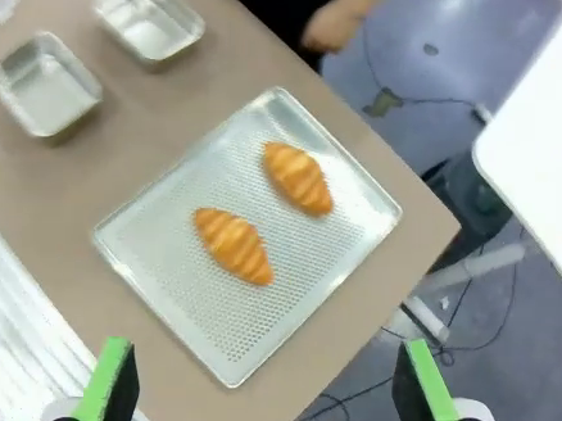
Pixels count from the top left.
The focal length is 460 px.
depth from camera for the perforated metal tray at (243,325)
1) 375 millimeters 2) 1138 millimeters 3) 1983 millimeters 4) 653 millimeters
4
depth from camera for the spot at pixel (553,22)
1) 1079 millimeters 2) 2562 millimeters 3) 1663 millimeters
2
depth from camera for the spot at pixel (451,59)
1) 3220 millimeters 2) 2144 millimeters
2
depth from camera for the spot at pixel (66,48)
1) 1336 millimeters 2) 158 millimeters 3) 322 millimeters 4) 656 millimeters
4
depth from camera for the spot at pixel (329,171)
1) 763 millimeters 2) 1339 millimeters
1
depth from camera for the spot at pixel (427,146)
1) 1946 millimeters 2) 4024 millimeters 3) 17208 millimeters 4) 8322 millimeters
1
